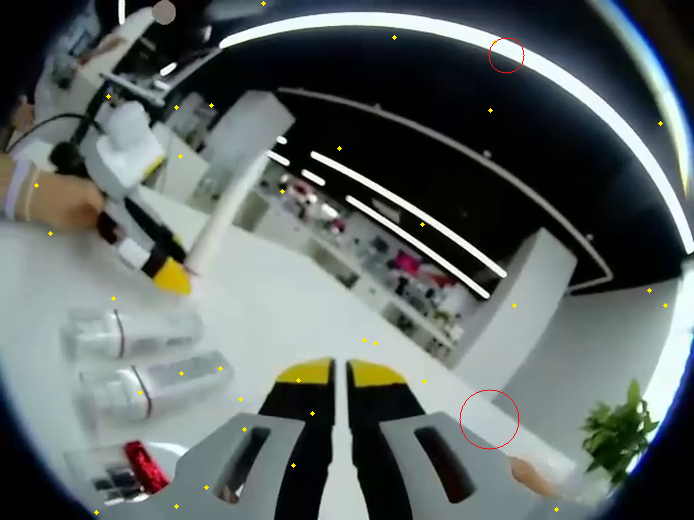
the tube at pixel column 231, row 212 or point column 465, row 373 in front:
tube at pixel column 231, row 212
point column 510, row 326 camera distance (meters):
2.0
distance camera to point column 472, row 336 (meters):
2.3
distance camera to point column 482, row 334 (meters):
2.1
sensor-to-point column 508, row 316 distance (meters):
2.1
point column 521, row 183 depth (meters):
1.9
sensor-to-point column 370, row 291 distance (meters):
2.3
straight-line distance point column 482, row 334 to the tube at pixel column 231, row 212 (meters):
2.7
